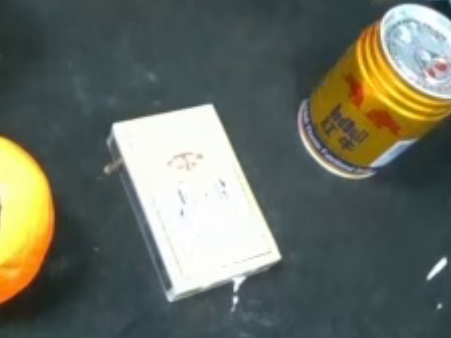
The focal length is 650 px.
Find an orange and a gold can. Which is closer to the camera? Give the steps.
Orange: pixel (25, 234), depth: about 26.3 cm
Gold can: pixel (391, 89), depth: about 33.9 cm
Depths: 26.3 < 33.9
Closer to the camera: orange
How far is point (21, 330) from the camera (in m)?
0.303
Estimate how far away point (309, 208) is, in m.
0.383
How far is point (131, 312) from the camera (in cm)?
32.4
